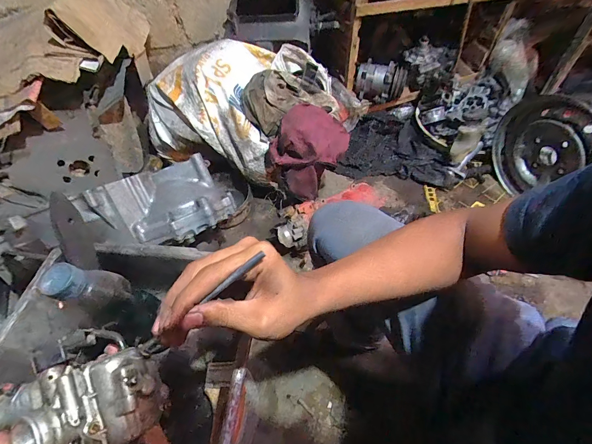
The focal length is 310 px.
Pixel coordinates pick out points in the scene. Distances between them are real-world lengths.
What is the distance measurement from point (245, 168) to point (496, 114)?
0.962 meters

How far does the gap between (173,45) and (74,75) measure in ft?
1.663

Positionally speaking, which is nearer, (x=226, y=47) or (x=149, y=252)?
(x=149, y=252)

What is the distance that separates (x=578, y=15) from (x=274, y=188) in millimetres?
1174

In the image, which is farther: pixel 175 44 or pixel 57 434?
pixel 175 44

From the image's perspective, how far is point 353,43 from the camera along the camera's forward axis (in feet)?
3.605

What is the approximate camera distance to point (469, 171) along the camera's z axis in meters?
1.080

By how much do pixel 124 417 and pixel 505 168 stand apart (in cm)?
121.7

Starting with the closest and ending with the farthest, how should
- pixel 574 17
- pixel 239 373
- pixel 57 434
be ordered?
pixel 57 434 → pixel 239 373 → pixel 574 17

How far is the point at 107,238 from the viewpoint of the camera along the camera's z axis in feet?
1.934

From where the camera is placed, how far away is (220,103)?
91.0 cm

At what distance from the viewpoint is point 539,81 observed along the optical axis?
1.170 metres

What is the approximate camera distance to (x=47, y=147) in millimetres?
873

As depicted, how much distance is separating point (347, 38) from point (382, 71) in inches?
7.65

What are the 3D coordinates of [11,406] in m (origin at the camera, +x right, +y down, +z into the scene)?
(-0.202, 0.131, 0.218)

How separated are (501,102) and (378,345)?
1.036 m

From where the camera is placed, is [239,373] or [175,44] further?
[175,44]

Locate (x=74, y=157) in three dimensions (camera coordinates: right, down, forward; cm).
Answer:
(-67.1, -19.7, 92.9)

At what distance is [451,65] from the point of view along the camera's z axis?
1217 mm

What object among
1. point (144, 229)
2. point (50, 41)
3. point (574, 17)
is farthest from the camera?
point (574, 17)

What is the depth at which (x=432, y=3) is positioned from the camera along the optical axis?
101.4cm

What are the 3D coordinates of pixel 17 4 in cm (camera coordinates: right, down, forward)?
(-91.5, -71.5, 100.9)

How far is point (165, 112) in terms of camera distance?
3.264 feet
